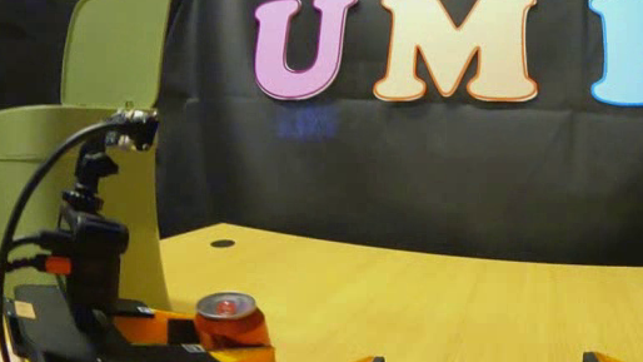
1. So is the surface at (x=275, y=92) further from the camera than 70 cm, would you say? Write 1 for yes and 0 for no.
1
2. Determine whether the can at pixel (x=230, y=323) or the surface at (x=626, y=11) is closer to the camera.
can at pixel (x=230, y=323)
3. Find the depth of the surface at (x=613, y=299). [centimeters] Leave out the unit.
46.3
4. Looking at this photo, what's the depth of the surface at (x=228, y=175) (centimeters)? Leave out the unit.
109.0
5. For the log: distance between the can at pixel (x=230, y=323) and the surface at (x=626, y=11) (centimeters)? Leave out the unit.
90.9
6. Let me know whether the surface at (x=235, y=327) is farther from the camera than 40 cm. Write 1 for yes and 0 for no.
0
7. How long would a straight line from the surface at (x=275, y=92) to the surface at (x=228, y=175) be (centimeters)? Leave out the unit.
27.2
